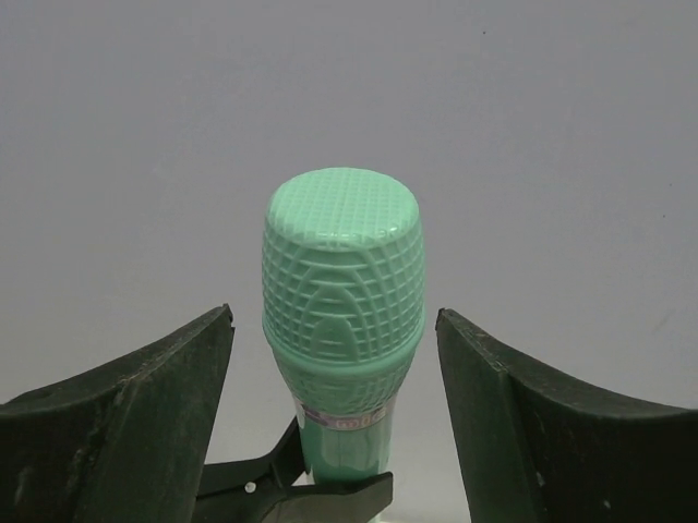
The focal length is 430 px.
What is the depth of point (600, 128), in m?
0.253
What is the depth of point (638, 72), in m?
0.237
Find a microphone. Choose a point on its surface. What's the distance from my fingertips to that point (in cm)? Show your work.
Where the fingertips would meet: at (333, 320), depth ≈ 14.9 cm
Microphone: at (343, 250), depth ≈ 9.0 cm
Forward = object depth - fingertip depth = 9.0 - 14.9 = -5.9 cm
Right of the fingertips ≈ 0.4 cm
Down from the fingertips ≈ -2.2 cm
Straight-line distance = √(forward² + right² + down²) = √((-5.9)² + 0.4² + (-2.2)²) = 6.3 cm
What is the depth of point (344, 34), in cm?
22.6
